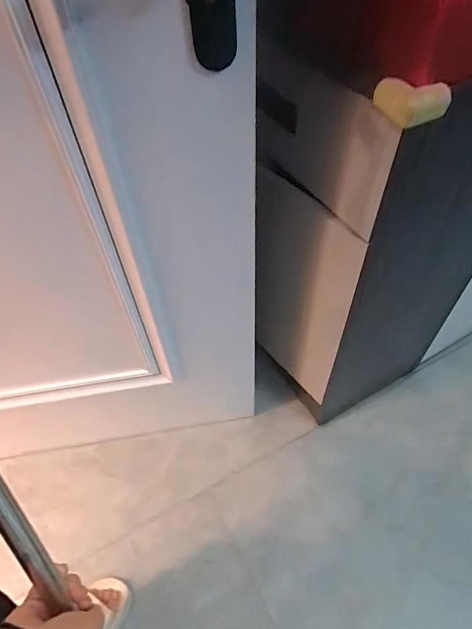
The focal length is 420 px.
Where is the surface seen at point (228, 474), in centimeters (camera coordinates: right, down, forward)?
(-2.0, 40.9, 106.2)

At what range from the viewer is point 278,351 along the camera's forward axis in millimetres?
1137

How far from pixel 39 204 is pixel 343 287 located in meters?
0.62

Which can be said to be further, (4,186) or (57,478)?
(57,478)

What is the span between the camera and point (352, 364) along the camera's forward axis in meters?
1.07

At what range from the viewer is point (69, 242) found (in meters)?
0.59

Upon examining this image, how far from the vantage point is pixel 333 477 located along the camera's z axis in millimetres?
1059

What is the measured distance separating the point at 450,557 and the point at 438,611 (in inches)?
4.54

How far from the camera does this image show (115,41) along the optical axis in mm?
413

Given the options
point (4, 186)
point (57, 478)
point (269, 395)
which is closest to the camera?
point (4, 186)

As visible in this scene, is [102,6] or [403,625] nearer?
[102,6]

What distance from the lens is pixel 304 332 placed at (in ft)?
3.49

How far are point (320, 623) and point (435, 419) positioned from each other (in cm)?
59.2

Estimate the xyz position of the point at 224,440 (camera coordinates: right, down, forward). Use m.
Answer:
(-0.030, 0.339, 1.116)

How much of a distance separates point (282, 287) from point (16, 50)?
0.71 metres

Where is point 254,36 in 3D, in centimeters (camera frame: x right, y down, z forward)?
(1.8, -27.5, 41.0)

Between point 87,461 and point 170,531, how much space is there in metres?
0.28

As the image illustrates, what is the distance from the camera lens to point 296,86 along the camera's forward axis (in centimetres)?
53.9

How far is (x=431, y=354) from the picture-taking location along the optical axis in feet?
4.12

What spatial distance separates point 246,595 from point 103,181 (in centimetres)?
89.4

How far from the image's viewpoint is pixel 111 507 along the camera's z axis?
101.6cm

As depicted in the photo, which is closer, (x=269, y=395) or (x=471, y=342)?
(x=269, y=395)

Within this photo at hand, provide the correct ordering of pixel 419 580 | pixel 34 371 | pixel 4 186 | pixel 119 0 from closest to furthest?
pixel 119 0 < pixel 4 186 < pixel 34 371 < pixel 419 580
